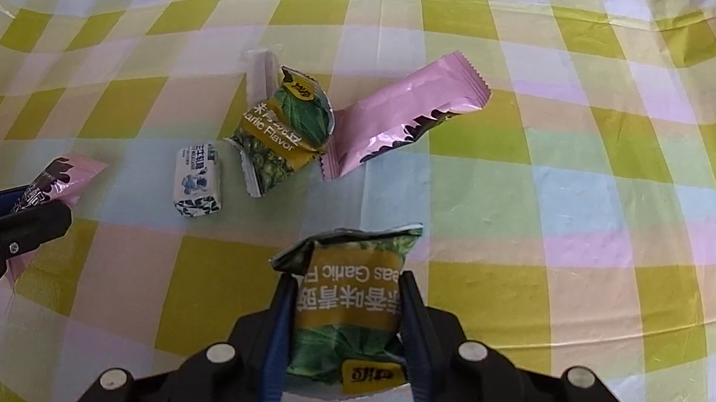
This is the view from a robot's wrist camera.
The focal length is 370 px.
### If a sonar at the camera pinged, whose echo would come back first, the pink snack pouch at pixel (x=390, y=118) or the green packet at pixel (x=348, y=300)?
the green packet

### If the two were slid sideways, each keeping its distance from the camera, until they overlapped in the picture, which of the green packet at pixel (x=348, y=300) or the pink snack pouch would be on top?
the green packet

### If the photo were read like a map with north at the top, which of the pink snack pouch or the green packet at pixel (x=348, y=300) would be further north?
the pink snack pouch

